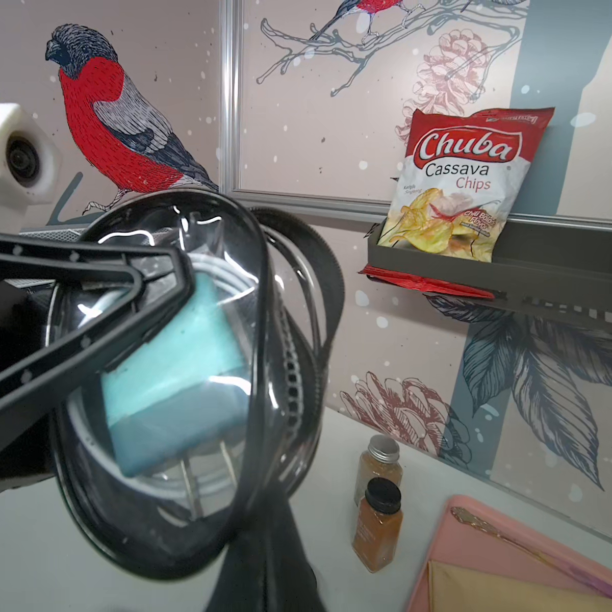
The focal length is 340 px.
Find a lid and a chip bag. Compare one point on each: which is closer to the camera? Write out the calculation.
Lid: pixel (383, 495), depth ≈ 43.5 cm
Chip bag: pixel (468, 156), depth ≈ 48.2 cm
Depths: 43.5 < 48.2
Answer: lid
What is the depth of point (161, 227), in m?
0.111
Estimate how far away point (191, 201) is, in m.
0.114
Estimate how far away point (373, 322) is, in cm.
71.9
